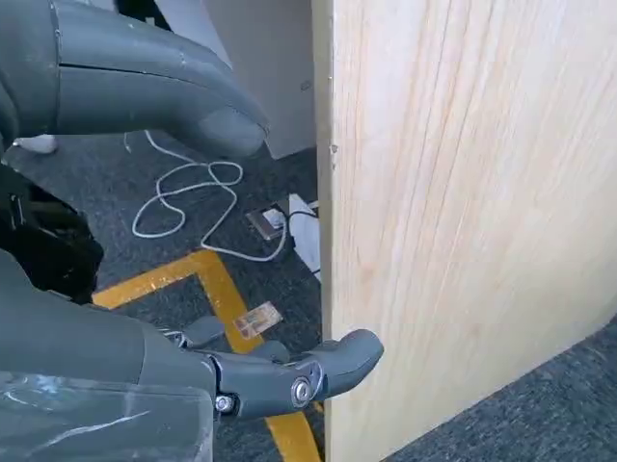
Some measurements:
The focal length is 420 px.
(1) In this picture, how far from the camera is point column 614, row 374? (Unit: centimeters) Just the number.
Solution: 84
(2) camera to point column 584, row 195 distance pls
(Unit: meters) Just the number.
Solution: 0.45
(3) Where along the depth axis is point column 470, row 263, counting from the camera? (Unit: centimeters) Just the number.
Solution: 41
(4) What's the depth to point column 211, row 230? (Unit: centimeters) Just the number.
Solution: 110
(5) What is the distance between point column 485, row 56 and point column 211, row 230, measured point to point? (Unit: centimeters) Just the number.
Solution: 93
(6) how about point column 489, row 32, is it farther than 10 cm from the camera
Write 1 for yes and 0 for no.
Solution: 1
